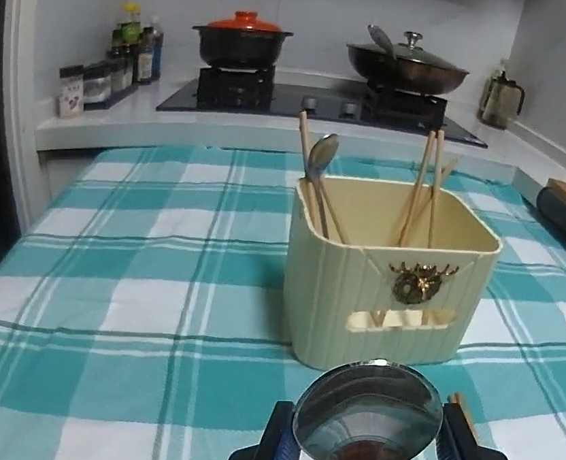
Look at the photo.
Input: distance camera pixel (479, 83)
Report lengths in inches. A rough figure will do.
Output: Somewhere near 51 in.
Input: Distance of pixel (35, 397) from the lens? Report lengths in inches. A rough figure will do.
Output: 11 in, roughly.
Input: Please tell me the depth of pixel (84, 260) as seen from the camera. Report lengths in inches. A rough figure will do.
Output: Roughly 18 in from the viewpoint.
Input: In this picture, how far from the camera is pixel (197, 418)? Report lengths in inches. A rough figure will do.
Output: It's roughly 11 in from the lens.
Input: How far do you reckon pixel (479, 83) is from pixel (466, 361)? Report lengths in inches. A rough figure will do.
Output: Approximately 49 in.
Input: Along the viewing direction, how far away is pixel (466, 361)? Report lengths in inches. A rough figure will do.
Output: The camera is 14 in from pixel (466, 361).
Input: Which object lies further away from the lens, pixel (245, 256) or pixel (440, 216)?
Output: I'd go with pixel (245, 256).
